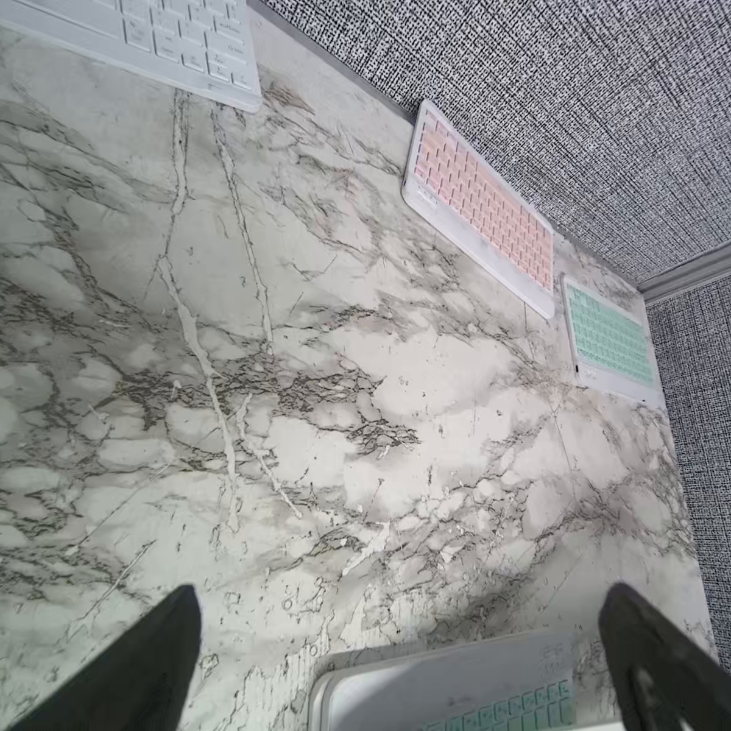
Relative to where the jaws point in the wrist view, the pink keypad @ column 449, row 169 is 7.2cm up.
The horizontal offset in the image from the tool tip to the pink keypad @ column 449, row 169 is 6.1cm right.
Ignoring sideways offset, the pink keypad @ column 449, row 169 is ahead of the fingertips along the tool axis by 43.9cm.
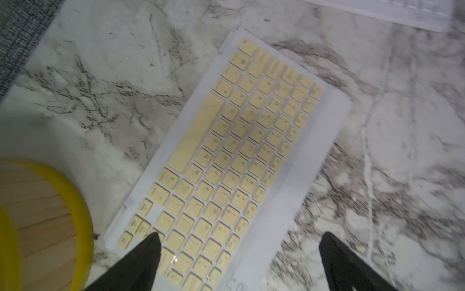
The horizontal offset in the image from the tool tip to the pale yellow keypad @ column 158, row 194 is 7.8cm left.
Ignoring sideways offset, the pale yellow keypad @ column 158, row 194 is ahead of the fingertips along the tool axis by 6.2cm.
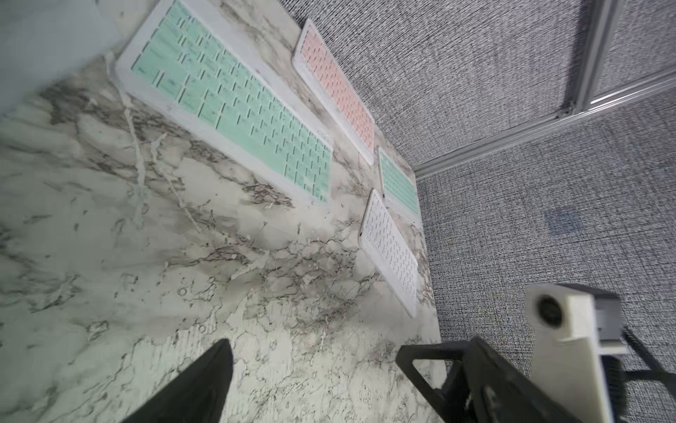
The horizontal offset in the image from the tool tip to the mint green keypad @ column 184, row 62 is 15.0cm left.
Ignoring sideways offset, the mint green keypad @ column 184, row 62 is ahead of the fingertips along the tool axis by 19.5cm.
